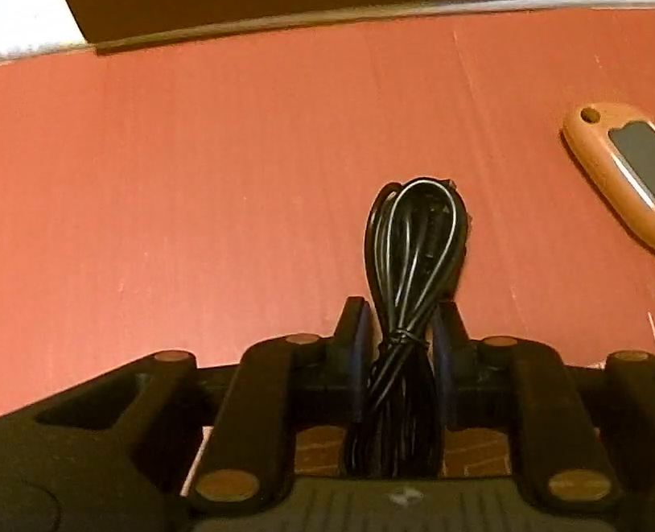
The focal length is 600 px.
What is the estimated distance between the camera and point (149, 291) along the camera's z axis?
0.18 meters

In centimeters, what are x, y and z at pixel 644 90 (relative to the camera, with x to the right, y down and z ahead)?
(12.4, -6.6, 20.4)

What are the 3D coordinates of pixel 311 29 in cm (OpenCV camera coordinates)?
(-0.7, -8.7, 21.0)

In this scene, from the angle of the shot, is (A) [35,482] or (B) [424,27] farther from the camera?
(B) [424,27]

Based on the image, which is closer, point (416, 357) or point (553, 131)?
point (416, 357)

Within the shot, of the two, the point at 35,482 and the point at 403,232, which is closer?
the point at 35,482

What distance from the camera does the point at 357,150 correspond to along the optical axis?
195 mm

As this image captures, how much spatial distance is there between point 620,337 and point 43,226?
0.19 m

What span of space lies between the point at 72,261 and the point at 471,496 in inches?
6.14

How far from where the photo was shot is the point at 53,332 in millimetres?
175

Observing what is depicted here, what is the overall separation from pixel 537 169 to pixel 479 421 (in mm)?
117

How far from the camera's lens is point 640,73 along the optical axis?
20.6cm

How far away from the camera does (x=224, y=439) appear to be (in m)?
0.08

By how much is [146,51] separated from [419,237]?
126 mm

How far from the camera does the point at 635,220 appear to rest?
0.17 meters

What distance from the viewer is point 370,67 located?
205 mm

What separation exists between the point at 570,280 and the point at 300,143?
9.9cm

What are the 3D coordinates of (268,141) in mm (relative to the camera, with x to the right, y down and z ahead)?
(-20, -41, 196)

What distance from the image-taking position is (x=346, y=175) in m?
0.19

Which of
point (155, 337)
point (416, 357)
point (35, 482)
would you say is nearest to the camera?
point (35, 482)

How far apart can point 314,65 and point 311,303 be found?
8.6cm

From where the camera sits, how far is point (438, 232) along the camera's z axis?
0.521 ft

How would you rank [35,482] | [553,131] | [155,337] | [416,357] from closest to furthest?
[35,482] < [416,357] < [155,337] < [553,131]
